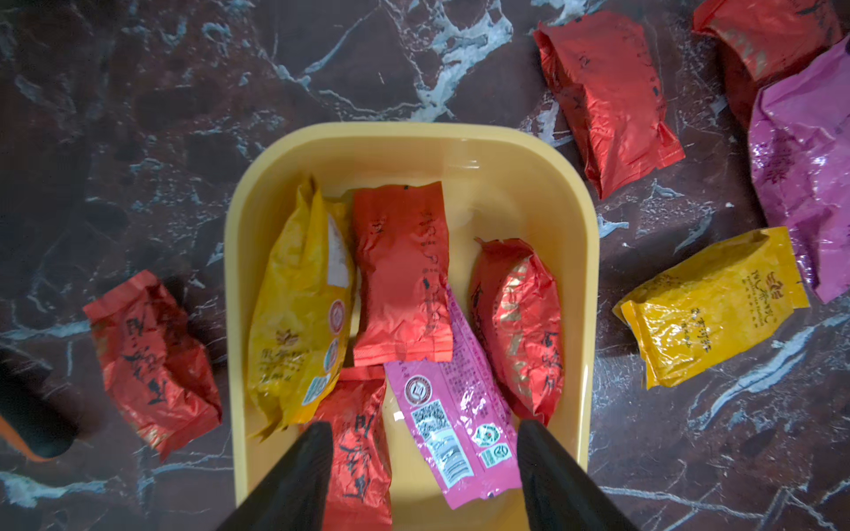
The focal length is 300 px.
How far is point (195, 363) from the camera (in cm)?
17.6
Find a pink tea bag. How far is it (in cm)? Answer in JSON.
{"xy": [453, 406], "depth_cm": 16.2}
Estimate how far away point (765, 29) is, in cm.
16.2
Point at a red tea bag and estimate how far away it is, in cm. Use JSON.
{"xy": [155, 363], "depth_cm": 16.1}
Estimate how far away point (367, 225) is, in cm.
16.9
